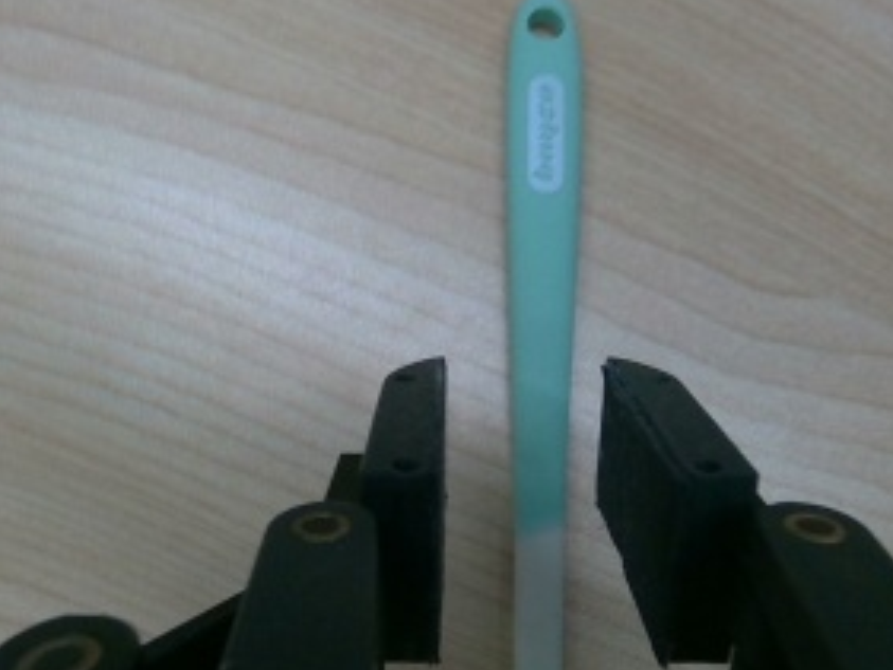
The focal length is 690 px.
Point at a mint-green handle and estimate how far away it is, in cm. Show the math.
Location: (545, 39)
Edges: (510, 261), (576, 261)
Span in pixels = 576 − 510 = 66 px
Physical span ≈ 1.3 cm
Depth = focal length × physical span / span in pixels = 690 × 1.3 / 66 = 13.6 cm
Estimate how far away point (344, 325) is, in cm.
13.9
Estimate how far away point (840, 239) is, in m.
0.144
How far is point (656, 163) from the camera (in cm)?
14.5
